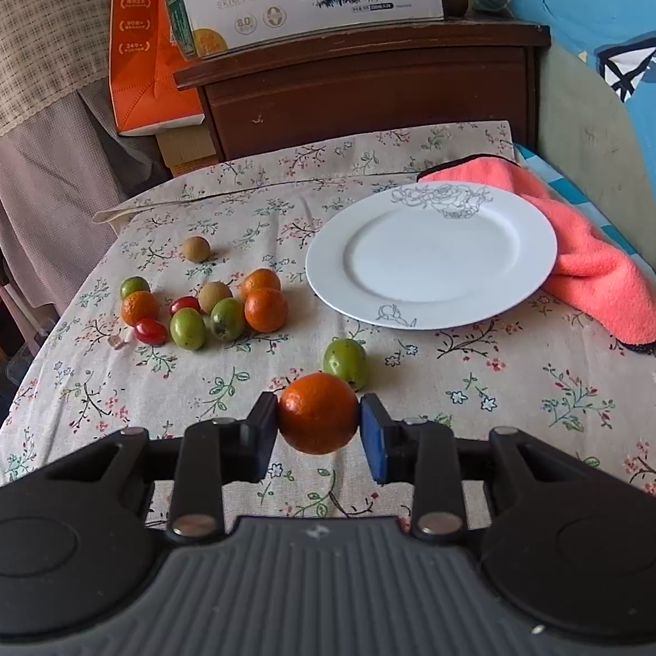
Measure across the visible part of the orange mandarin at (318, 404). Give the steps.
Real span ≈ 2.8 cm
Opposite edges: (318, 372), (318, 455)
Apparent span = 455 − 372 = 83 px
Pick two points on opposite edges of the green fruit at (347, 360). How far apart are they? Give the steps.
Real span ≈ 2.9 cm
Opposite edges: (326, 348), (368, 372)
Apparent span = √((368 − 326)² + (372 − 348)²) = 48 px
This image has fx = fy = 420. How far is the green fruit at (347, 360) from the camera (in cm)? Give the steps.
Distance = focal length × real span / apparent span = 420 × 2.9 / 48 = 25.4 cm
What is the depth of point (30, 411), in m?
0.288
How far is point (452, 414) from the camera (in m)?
0.223
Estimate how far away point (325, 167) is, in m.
0.504
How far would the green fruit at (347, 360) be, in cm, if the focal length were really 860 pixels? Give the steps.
Distance = focal length × real span / apparent span = 860 × 2.9 / 48 = 52.0 cm
